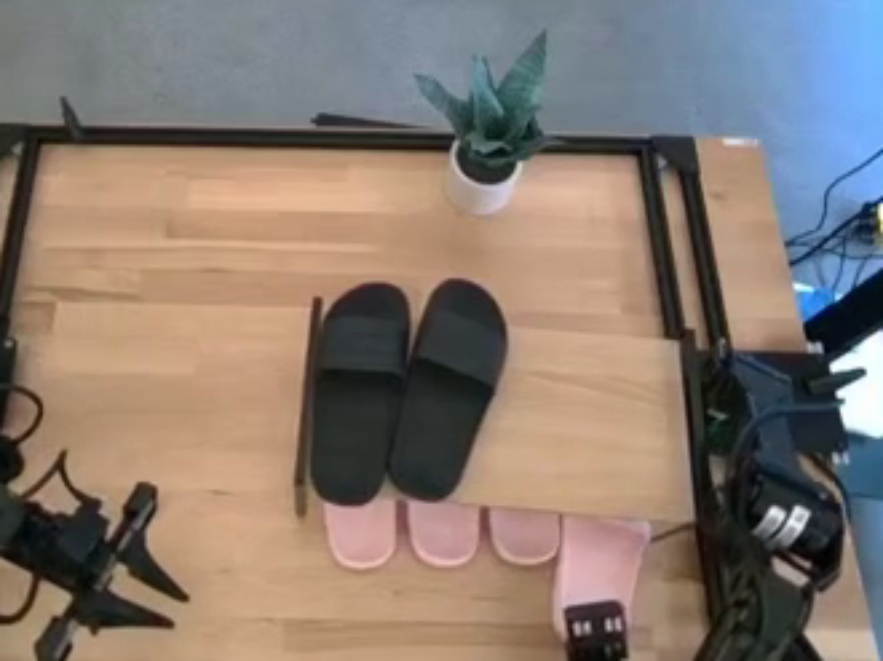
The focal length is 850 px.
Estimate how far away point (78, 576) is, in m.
0.77
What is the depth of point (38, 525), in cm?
79.8
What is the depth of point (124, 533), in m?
0.82
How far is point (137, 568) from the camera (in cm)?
80.3
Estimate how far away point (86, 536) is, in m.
0.75
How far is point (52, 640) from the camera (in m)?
0.73
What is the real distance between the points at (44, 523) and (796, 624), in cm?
63.5
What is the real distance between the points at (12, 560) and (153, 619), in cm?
14.6
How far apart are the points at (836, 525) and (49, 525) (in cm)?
67.8
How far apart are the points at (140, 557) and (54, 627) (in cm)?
9.5
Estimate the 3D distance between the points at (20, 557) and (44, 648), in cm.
9.6
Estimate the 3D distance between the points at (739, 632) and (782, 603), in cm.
3.8
